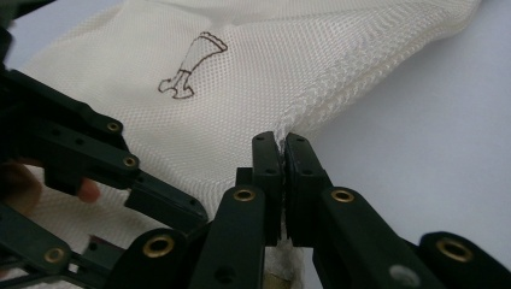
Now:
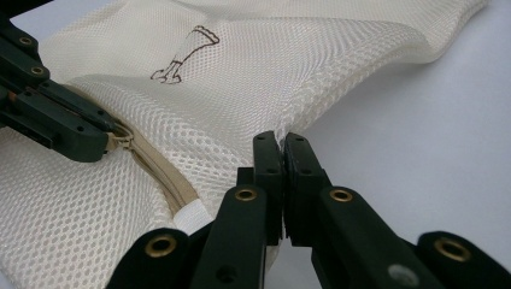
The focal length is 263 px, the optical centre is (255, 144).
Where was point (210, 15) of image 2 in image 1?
[215, 19]
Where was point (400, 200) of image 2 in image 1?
[421, 202]
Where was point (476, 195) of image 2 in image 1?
[498, 195]
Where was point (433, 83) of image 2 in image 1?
[445, 80]
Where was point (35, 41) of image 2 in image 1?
moved
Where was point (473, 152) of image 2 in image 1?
[491, 150]
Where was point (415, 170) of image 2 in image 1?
[433, 171]
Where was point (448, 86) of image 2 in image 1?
[461, 82]
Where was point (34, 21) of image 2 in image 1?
[31, 27]
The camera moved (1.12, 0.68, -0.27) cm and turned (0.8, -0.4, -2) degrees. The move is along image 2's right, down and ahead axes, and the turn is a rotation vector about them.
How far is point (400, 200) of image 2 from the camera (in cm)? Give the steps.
Match in image 1: (421, 202)
Lens distortion: small
Without the rotation = (421, 202) rotated by (-0.8, 0.4, 2) degrees = (422, 212)
Disparity in x = 422 - 400 = 22 px
Pixels from centre = 422 - 255 = 167 px
Depth = (focal length * move right - pixels from centre * move ahead) / disparity = (263 * 1.12 - 167 * (-0.27)) / 22 = (294.56 - (-45.09)) / 22 = 339.65 / 22 = 15.4 cm
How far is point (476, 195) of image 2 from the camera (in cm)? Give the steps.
Match in image 1: (498, 195)
Lens distortion: small
Without the rotation = (498, 195) rotated by (-0.8, 0.4, 2) degrees = (500, 208)
Disparity in x = 500 - 476 = 24 px
Pixels from centre = 500 - 255 = 245 px
Depth = (focal length * move right - pixels from centre * move ahead) / disparity = (263 * 1.12 - 245 * (-0.27)) / 24 = (294.56 - (-66.15)) / 24 = 360.71 / 24 = 15.0 cm
